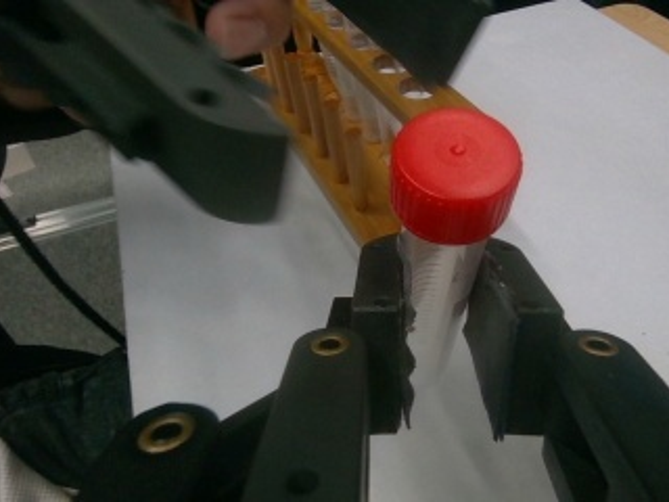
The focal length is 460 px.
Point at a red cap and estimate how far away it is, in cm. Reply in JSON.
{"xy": [456, 157], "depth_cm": 6.0}
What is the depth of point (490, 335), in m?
0.083
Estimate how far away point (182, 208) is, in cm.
30.8
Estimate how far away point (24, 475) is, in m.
0.251
